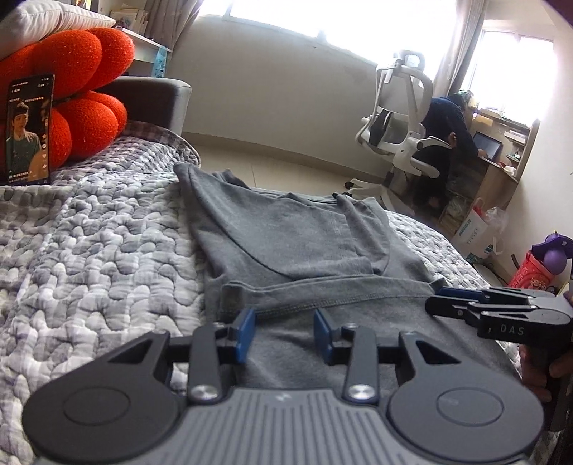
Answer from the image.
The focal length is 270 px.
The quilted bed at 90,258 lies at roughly 7 inches from the camera.
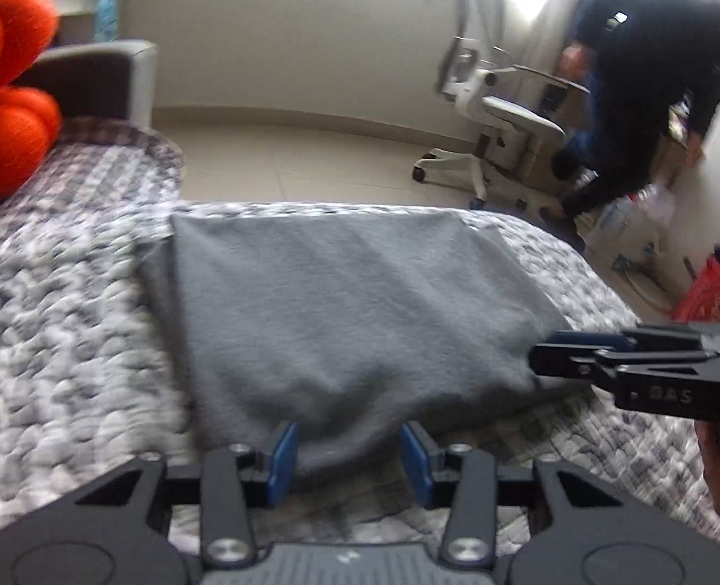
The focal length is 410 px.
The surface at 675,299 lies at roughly 60 inches from the camera.
